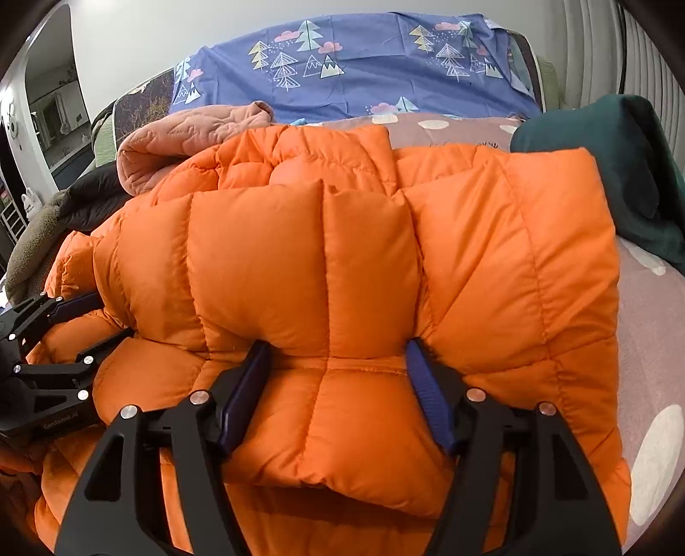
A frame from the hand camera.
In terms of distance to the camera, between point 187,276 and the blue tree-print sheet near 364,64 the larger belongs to the blue tree-print sheet near 364,64.
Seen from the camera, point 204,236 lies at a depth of 0.097 metres.
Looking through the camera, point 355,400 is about 0.085 metres away.
